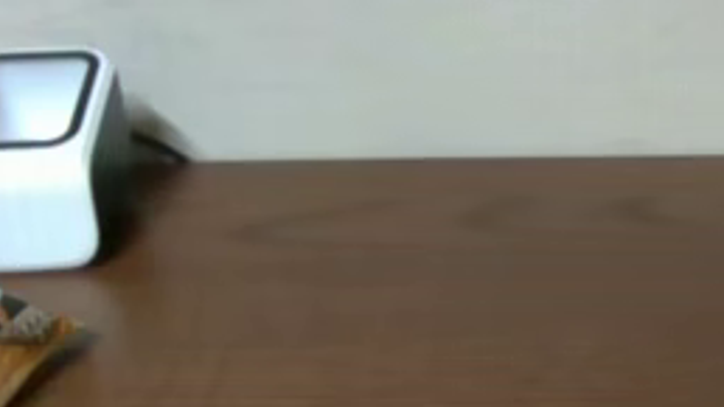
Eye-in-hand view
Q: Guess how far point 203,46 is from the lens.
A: 61.3 cm
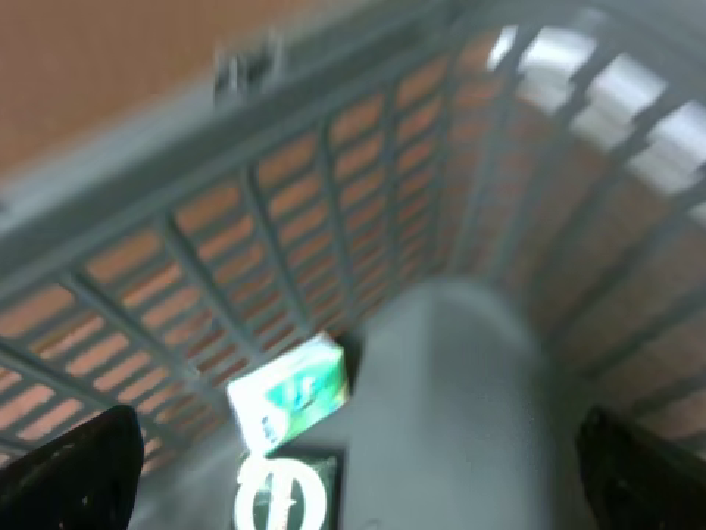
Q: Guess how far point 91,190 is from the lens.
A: 15.0 cm
